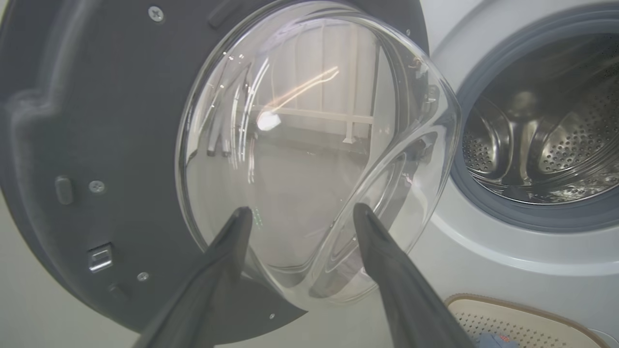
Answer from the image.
(1) If I'm looking through this camera, how far away is the point at x=458, y=292?
Solution: 525 mm
(2) Identify whichever of the point at x=564, y=172 and the point at x=526, y=325 lies farther from the camera.
Solution: the point at x=526, y=325
(3) So how far away from us is the point at x=567, y=94 in this picture?
Solution: 321 mm
